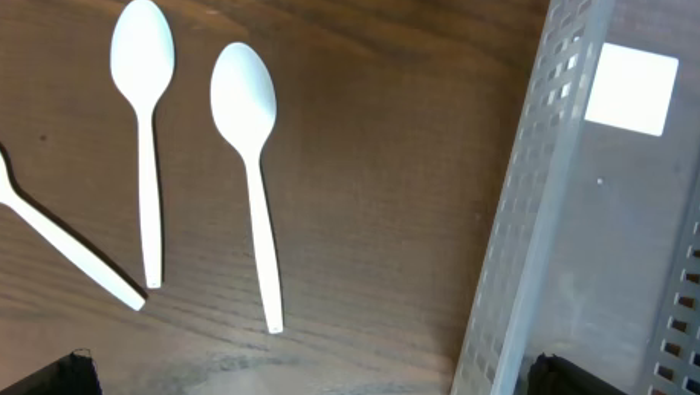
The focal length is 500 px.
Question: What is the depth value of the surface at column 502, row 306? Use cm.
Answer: 23.6 centimeters

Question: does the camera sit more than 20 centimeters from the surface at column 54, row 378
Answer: No

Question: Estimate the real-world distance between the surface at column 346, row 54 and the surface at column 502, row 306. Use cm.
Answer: 16.1 centimeters

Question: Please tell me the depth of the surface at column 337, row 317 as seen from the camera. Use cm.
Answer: 28.8 centimeters

